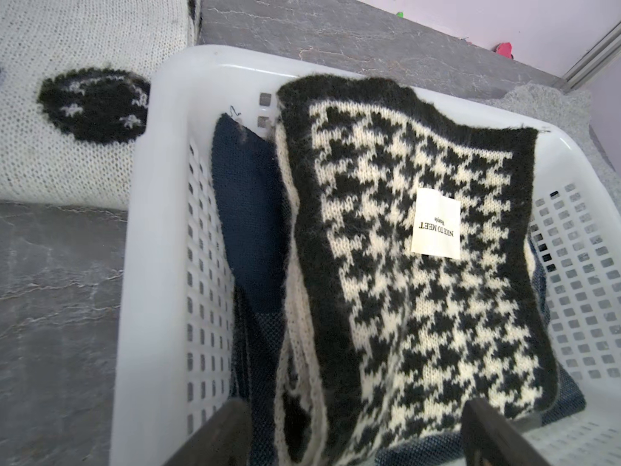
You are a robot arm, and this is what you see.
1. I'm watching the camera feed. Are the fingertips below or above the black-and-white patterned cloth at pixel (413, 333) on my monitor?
below
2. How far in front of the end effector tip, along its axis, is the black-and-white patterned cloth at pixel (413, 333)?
~0.084 metres
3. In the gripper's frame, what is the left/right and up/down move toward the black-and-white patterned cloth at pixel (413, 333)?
right 0.043 metres, down 0.044 metres
